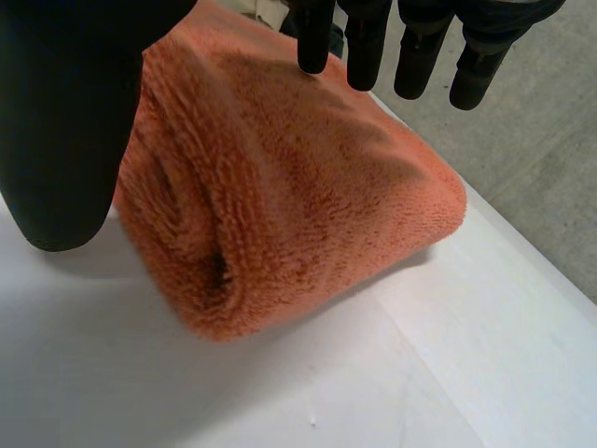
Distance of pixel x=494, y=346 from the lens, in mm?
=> Roughly 219 millimetres.
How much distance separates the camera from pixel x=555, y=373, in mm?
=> Roughly 243 millimetres.
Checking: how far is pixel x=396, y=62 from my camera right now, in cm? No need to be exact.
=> Roughly 76 centimetres.
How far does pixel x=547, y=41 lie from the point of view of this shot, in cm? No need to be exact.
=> Roughly 59 centimetres.
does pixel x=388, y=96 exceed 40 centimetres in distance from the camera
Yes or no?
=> Yes.
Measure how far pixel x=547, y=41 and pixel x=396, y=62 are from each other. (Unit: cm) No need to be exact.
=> Roughly 26 centimetres.
